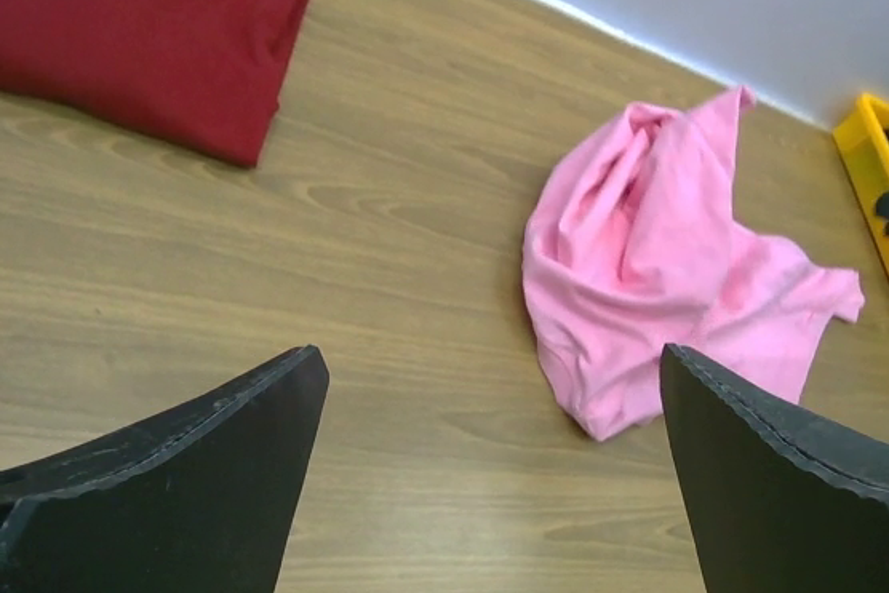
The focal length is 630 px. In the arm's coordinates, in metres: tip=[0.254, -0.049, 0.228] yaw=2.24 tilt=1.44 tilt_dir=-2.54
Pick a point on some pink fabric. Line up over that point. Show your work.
Pink fabric: pixel (641, 264)
Going straight down, the gripper lands at: (304, 520)
Gap right in the image ≈ 0.184 m
Gap up in the image ≈ 0.171 m
Image right, in the arm's axes = (cos(yaw), sin(yaw)) = (cos(2.24), sin(2.24)) = (-0.620, 0.784)
Image up, in the arm's axes = (-sin(yaw), cos(yaw)) = (-0.784, -0.620)
Move = gap right × image right + gap up × image up = 0.184 × (-0.620, 0.784) + 0.171 × (-0.784, -0.620) = (-0.248, 0.038) m
Goal = tip + move = (0.254, -0.049) + (-0.248, 0.038) = (0.006, -0.011) m
Length of the move = √((-0.248)² + 0.038²) = 0.251 m
Already lined up (within 0.02 m)? 0.251 ≥ 0.02, so no
